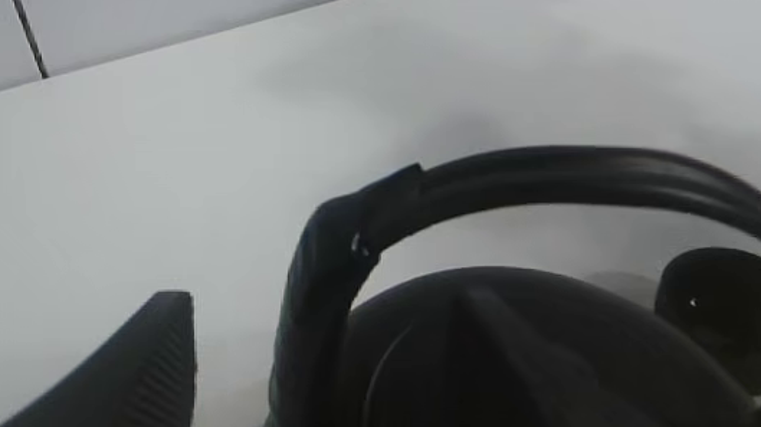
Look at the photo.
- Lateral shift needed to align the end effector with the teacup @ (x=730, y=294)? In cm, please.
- 15.1 centimetres to the right or so.
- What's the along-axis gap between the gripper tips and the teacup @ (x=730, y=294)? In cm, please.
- Around 12.0 centimetres to go.
